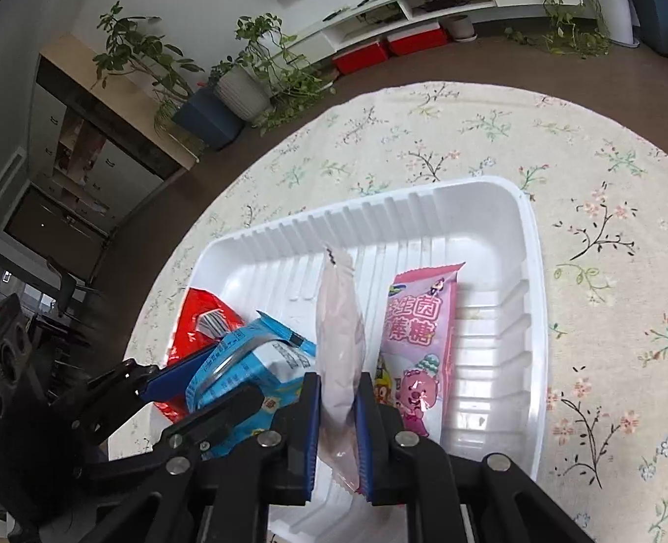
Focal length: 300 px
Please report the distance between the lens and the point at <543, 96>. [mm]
It's about 184 mm away.
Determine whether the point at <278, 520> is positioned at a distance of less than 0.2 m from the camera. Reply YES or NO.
YES.
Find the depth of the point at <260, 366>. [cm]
Somewhere near 13.8 cm.
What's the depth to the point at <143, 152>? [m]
Depth: 2.505 m.
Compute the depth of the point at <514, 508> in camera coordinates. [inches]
1.7 in from the camera.
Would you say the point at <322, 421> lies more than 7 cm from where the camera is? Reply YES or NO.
YES.
